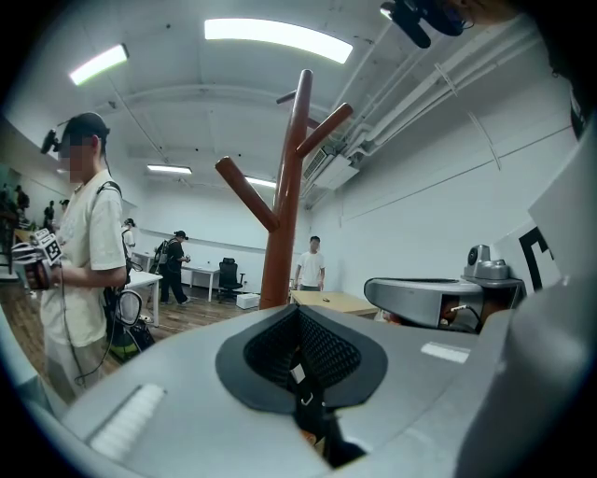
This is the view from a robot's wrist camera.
pixel (259, 147)/pixel (338, 206) closer to camera = pixel (259, 147)
pixel (350, 161) camera distance = 7ft
distance between pixel (338, 206) and pixel (251, 248) = 9ft
measured distance pixel (174, 277) to pixel (350, 161) = 13ft
foreground pick, pixel (358, 278) vs pixel (251, 248) = pixel (358, 278)
depth of pixel (174, 277) = 8ft
estimated depth of pixel (428, 244) = 4ft
pixel (358, 278) → pixel (259, 147) length = 11ft
